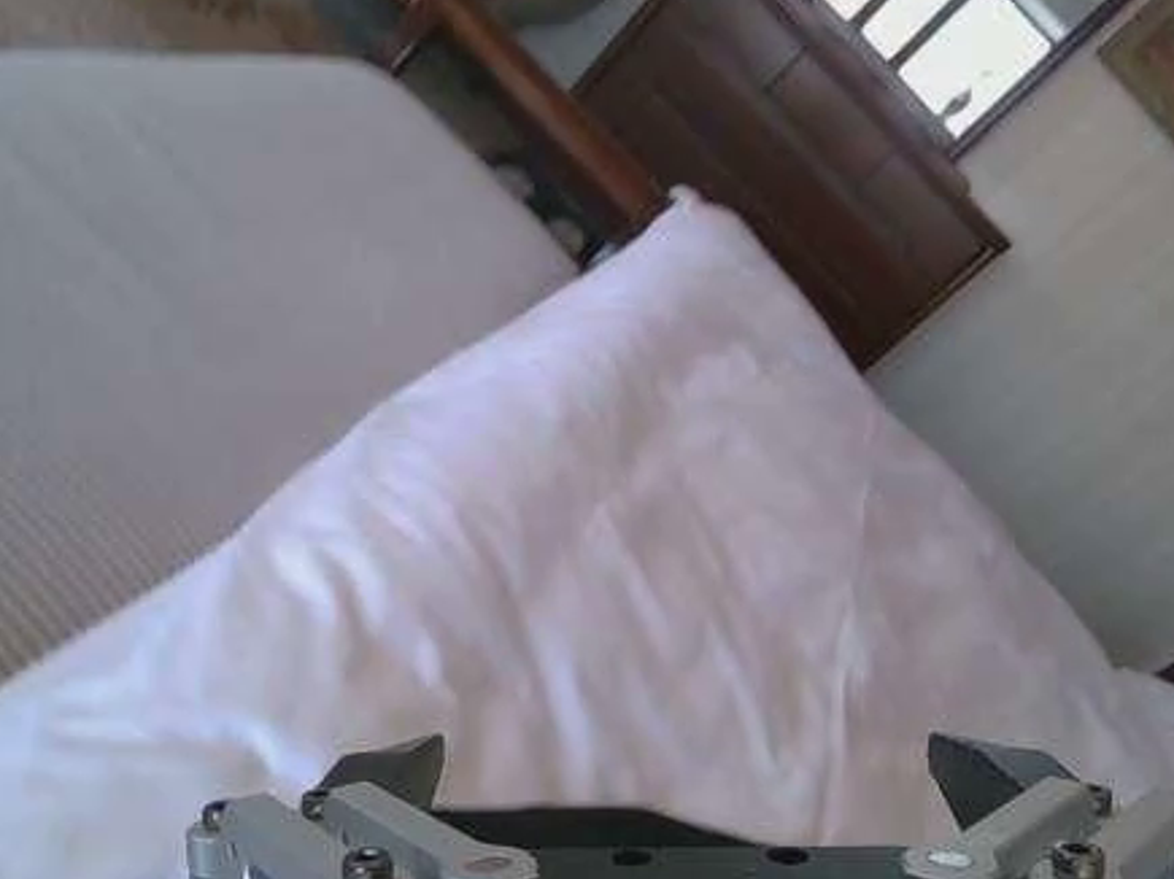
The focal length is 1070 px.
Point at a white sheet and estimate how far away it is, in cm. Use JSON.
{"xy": [640, 554], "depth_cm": 67.1}
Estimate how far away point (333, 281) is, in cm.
98.9
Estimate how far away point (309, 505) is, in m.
0.56
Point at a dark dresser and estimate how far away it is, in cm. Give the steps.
Location: (730, 87)
Endpoints: (647, 6), (949, 295)
Size in pixels = sqrt((949 - 647)^2 + (295 - 6)^2) = 418 px
Physical size: about 113.1 cm
Distance from the camera = focal length * physical size / size in pixels = 1070 * 113.1 / 418 = 289.5 cm
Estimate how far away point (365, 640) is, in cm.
44.7
